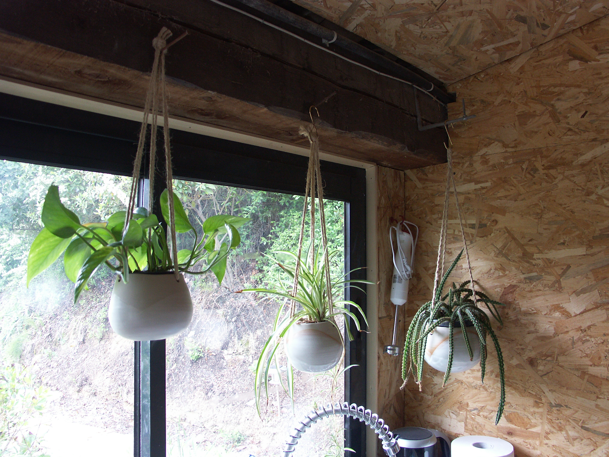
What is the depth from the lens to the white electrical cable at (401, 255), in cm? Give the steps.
Opposite edges: (410, 221), (402, 279)
Physical span across the line of sight ≈ 17.6 cm
Span in the image = sqrt((410 - 402)^2 + (279 - 221)^2) = 59 px
Focal length ≈ 490 px
Distance = focal length * physical span / span in the image = 490 * 17.6 / 59 = 146.2 cm
